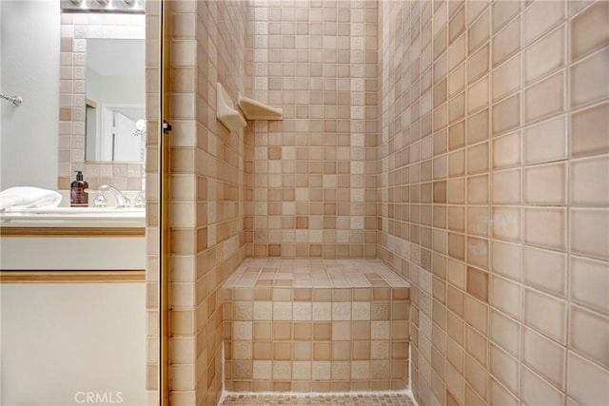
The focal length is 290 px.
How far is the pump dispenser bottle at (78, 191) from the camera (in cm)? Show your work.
Edge pixels: (79, 170), (79, 206)
Physical size ≈ 15.5 cm
Apparent size = 206 - 170 = 36 px
Depth = focal length × physical size / apparent size = 290 × 15.5 / 36 = 124.9 cm
